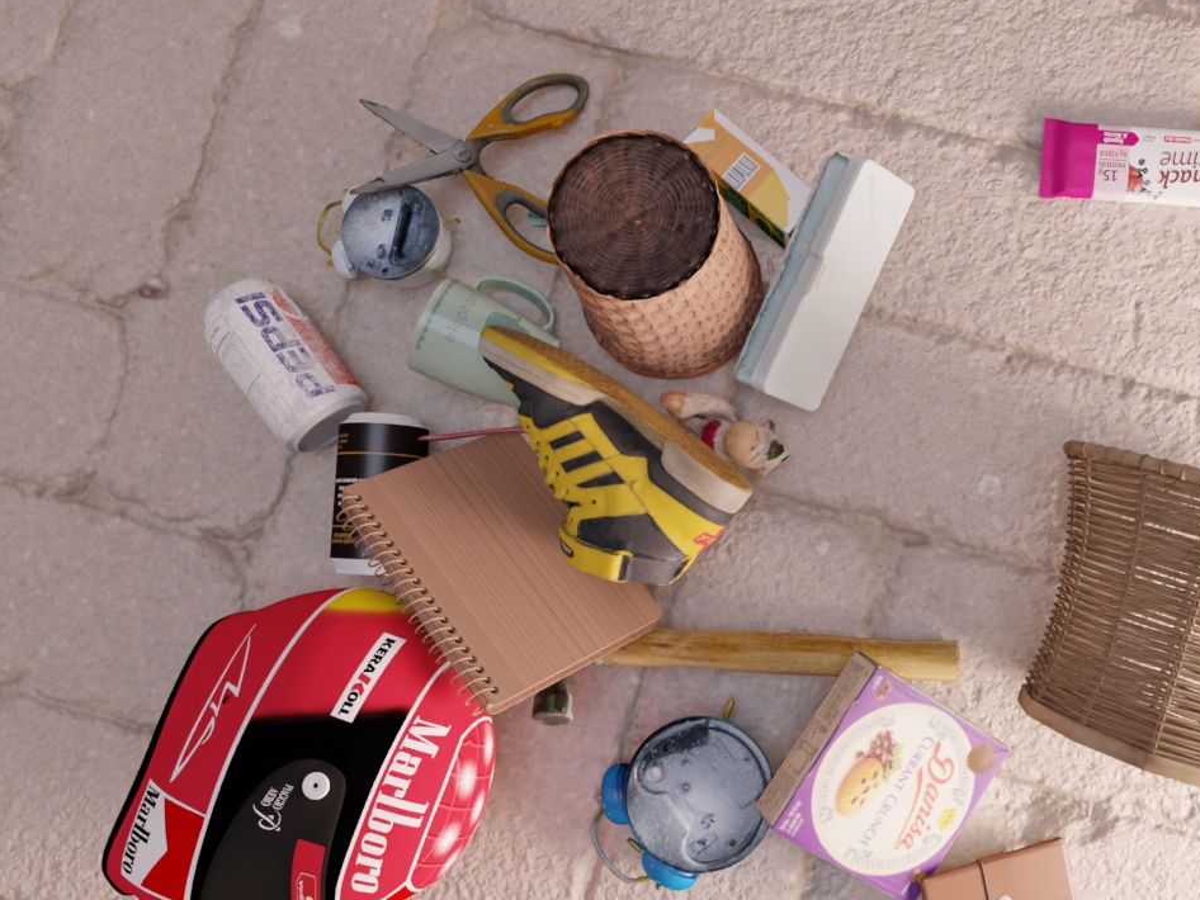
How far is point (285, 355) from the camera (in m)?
0.92
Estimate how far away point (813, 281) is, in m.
0.89
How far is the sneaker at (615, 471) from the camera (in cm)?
87.9
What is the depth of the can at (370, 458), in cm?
94.7
